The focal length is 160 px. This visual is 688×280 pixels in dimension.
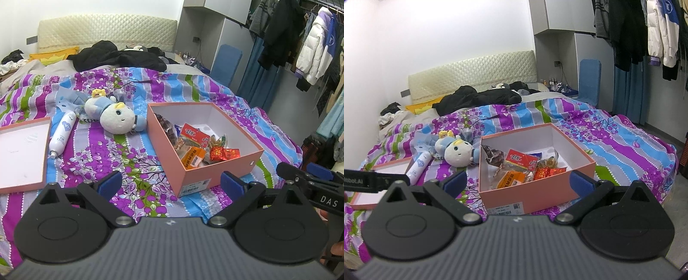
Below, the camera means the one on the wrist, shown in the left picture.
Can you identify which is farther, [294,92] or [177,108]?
[294,92]

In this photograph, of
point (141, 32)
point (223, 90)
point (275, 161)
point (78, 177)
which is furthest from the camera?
point (141, 32)

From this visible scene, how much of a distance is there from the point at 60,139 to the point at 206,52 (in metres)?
2.19

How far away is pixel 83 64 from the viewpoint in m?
0.88

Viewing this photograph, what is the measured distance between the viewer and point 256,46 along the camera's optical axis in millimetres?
1994

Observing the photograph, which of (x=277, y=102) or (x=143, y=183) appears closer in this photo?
(x=143, y=183)

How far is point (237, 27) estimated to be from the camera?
1717mm

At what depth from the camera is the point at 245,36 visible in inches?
73.30

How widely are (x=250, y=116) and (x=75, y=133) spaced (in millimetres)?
941

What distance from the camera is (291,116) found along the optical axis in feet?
6.02

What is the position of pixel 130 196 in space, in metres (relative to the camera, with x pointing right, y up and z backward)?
(-0.109, -0.165, -0.401)

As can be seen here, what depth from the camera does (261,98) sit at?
2.21 metres

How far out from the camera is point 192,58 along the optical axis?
2.21 m

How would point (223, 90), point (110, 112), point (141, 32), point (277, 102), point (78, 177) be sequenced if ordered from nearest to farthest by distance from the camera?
1. point (78, 177)
2. point (110, 112)
3. point (223, 90)
4. point (141, 32)
5. point (277, 102)

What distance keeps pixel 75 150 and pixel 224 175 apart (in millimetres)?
516

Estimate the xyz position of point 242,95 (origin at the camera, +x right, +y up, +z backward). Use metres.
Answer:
(1.224, 0.676, -2.506)

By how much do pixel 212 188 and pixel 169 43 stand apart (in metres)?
2.08

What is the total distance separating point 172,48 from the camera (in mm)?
2029

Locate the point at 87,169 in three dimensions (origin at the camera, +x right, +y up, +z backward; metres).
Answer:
(-0.244, -0.100, -0.419)

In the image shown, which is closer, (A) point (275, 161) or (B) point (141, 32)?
(A) point (275, 161)

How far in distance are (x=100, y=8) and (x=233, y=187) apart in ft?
7.26

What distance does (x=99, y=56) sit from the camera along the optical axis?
919mm

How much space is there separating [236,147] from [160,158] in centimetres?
30.9
